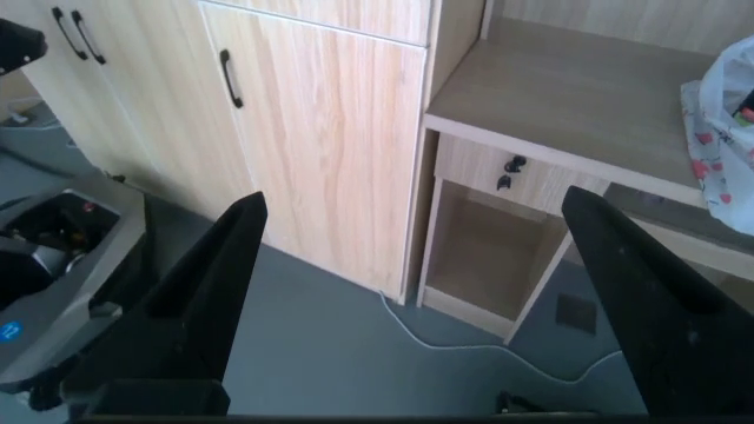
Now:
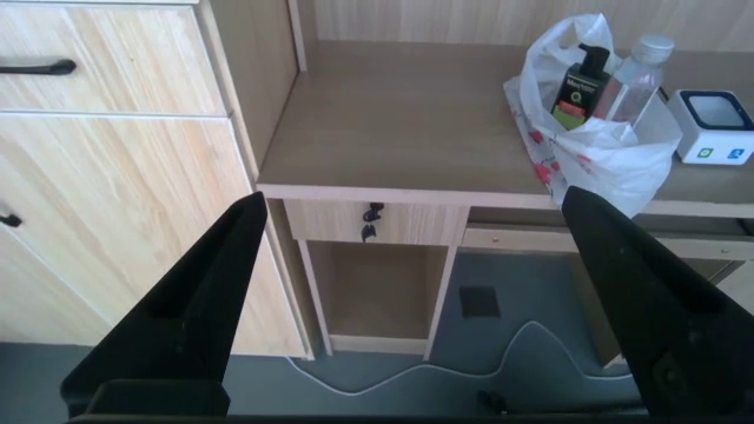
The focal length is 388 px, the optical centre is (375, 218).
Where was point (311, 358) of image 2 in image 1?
[401, 303]
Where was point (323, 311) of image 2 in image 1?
[430, 258]
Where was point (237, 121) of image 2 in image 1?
[430, 54]
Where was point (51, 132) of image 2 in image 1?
[293, 36]
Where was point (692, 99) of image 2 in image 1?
out of view
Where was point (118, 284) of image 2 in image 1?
[283, 179]
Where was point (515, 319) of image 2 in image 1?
[611, 342]
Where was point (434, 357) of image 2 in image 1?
[513, 345]
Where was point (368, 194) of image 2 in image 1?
[516, 145]
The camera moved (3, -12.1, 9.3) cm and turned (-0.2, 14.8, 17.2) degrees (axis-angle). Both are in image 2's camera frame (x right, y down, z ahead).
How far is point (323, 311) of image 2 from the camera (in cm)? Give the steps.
Same point in image 1: (430, 258)
Lens distortion: small
Corrected for the turn = (430, 258) rotated by (0.2, -14.8, -17.2) degrees = (340, 253)
Parallax in y = 253 − 311 = -58 px
Pixels from centre = 253 − 218 = 35 px
Depth = (focal length × move down − pixels from centre × move ahead) / parallax = (388 × (-12.1) − 35 × 9.3) / (-58) = (-4694.8 − 325.5) / (-58) = -5020.3 / (-58) = 86.6 cm
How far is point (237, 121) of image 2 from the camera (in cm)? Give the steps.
Same point in image 1: (430, 54)
Lens distortion: small
Corrected for the turn = (430, 54) rotated by (0.2, -14.8, -17.2) degrees = (279, 56)
Parallax in y = 56 − 121 = -65 px
Pixels from centre = 56 − 218 = -162 px
Depth = (focal length × move down − pixels from centre × move ahead) / parallax = (388 × (-12.1) − (-162) × 9.3) / (-65) = (-4694.8 − (-1506.6)) / (-65) = -3188.2 / (-65) = 49.0 cm
